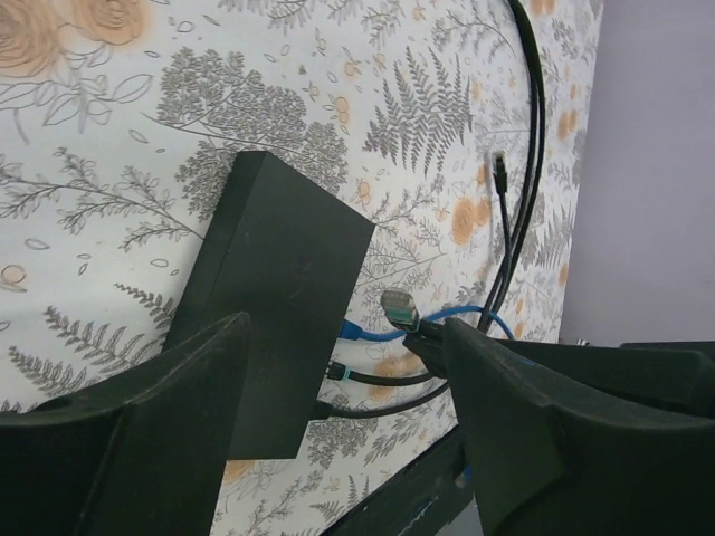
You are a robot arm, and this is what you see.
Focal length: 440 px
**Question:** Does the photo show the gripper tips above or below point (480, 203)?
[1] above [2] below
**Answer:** 2

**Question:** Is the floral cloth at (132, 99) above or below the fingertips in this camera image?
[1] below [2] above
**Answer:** 2

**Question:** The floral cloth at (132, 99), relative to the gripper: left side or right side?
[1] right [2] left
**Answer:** 2

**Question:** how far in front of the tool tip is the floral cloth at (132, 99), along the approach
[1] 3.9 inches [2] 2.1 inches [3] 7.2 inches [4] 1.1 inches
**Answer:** 1

